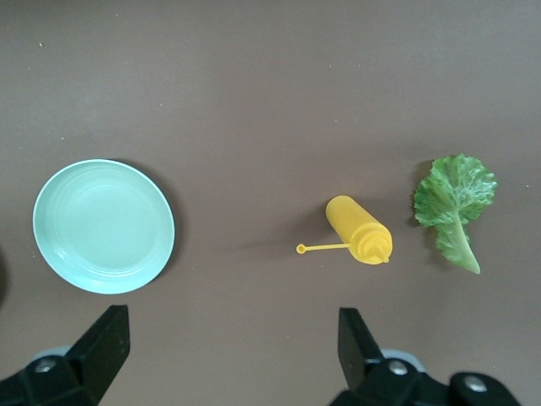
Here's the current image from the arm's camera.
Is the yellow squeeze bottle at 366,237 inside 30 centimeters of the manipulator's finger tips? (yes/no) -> yes
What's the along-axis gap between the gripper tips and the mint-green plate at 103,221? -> 357 millimeters in the pointing direction.
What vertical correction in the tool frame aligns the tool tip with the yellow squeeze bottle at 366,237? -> Move the gripper 21 millimeters down.
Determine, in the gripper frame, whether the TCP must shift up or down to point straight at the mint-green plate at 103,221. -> Go down.
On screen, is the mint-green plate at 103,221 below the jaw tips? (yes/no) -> No.
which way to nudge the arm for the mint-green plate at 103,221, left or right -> Left for the mint-green plate at 103,221.
